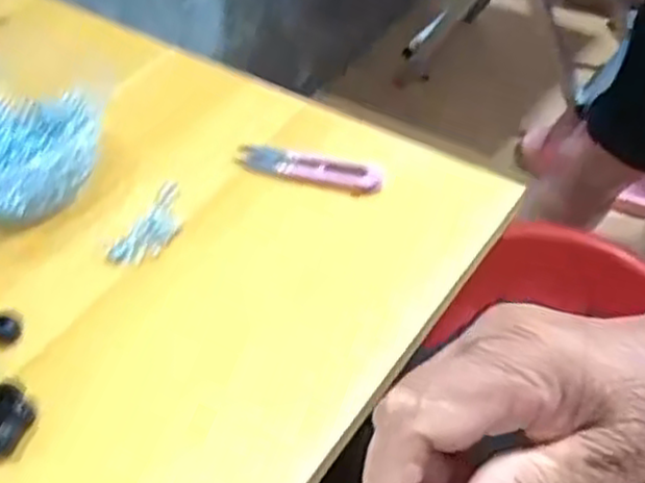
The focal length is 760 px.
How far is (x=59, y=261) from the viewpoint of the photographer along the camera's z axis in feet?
1.49

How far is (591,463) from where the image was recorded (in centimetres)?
23.4

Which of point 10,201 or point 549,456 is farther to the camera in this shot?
point 10,201

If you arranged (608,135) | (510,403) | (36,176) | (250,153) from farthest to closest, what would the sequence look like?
(608,135), (250,153), (36,176), (510,403)

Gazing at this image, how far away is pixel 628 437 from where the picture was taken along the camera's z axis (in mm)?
236

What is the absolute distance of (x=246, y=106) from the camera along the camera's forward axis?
0.55 metres

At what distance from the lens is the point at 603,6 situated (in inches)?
57.39

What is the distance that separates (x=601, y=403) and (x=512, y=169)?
1023mm

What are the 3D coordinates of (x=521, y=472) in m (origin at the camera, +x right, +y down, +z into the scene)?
(0.061, 0.071, 0.233)

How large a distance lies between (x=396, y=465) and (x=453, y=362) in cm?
3.7

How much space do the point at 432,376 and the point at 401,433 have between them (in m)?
0.02

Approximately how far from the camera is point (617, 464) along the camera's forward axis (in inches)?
9.28

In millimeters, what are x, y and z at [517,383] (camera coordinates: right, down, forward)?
(58, 43, 228)

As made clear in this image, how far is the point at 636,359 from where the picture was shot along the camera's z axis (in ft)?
0.82

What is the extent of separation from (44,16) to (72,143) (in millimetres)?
214

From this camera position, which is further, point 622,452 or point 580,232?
point 580,232

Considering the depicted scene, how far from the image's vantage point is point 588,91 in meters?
1.17

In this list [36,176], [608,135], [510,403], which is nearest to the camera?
[510,403]

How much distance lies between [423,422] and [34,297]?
28.4 centimetres

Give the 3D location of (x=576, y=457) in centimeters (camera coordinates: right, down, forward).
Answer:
(7.8, 6.7, 23.4)

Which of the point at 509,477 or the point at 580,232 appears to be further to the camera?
the point at 580,232

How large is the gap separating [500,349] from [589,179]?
73.5cm

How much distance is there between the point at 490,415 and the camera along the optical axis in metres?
0.23
